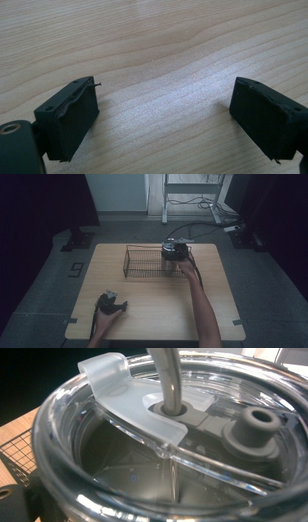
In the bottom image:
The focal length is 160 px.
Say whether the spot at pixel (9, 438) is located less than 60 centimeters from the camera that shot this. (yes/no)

yes

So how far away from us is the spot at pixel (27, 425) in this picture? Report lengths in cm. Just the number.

38.6

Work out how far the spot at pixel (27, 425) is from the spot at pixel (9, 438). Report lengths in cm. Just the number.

4.6

